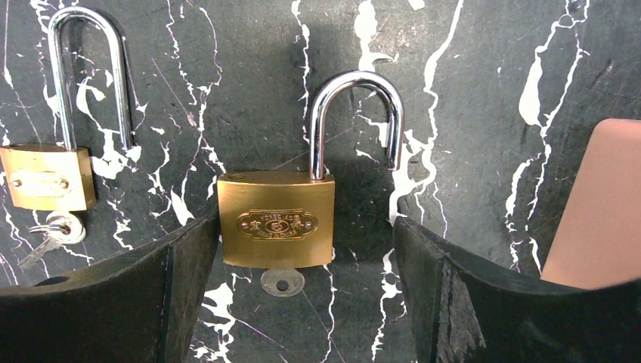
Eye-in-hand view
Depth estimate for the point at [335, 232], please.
roughly 156 mm
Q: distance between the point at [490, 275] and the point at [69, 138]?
roughly 158 mm
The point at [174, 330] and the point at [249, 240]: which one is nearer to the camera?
the point at [174, 330]
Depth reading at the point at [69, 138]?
roughly 132 mm
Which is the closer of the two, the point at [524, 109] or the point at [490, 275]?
the point at [490, 275]
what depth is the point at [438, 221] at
roughly 154 mm
